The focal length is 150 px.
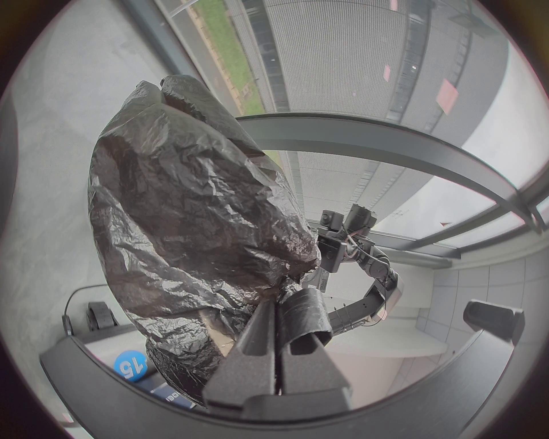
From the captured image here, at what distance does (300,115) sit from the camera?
1.837 feet

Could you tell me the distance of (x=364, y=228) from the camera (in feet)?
0.908

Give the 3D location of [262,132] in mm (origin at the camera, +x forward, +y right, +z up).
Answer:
(570, -49, 370)

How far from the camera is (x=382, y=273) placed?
298 millimetres

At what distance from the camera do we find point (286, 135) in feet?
1.760

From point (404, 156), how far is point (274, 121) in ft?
1.789

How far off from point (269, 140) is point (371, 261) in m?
0.546

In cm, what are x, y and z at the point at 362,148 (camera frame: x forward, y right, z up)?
(45.8, 32.1, 26.2)

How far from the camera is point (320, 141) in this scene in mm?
496

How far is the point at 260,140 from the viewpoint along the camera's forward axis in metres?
0.570

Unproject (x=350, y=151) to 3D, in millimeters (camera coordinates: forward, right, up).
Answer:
(491, 289, 258)

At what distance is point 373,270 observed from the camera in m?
0.294

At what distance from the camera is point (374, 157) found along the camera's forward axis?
47.7 cm

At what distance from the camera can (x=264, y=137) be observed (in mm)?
557

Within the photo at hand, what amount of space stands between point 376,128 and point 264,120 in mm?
482
